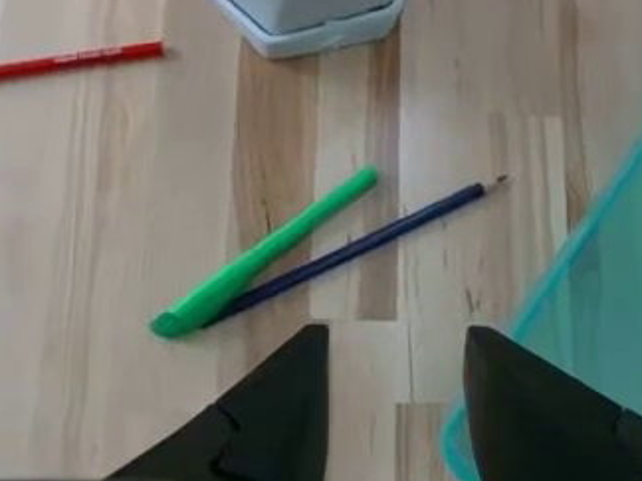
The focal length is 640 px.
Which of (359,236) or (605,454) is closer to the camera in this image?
(605,454)

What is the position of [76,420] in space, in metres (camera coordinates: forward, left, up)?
(0.313, 0.117, -0.087)

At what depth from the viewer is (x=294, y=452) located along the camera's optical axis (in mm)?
69

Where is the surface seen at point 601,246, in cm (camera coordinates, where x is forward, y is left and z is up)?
(32.4, -14.5, -0.3)

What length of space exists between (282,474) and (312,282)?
0.26m

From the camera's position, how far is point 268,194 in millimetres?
336

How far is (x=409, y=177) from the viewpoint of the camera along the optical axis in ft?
1.10

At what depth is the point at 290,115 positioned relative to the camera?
34.5 centimetres

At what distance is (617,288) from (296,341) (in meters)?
0.27

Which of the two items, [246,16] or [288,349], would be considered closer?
[288,349]

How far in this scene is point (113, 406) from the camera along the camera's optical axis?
31.4cm

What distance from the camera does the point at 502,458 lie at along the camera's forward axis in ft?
0.28

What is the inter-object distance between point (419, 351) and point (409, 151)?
0.343 feet

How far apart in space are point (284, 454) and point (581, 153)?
315 millimetres

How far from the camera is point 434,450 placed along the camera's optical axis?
305mm

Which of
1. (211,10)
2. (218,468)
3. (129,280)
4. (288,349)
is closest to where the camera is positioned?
(218,468)

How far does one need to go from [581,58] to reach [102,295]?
28.5cm

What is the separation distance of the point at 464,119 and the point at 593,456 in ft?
0.97

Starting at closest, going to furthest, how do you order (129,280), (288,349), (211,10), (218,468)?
(218,468) < (288,349) < (129,280) < (211,10)

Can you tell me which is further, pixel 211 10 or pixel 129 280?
pixel 211 10

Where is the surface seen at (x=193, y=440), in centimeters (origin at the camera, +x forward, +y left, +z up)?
(6.6, 1.3, -2.1)

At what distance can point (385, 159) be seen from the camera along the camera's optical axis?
33.8 cm

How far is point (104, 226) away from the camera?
0.33m
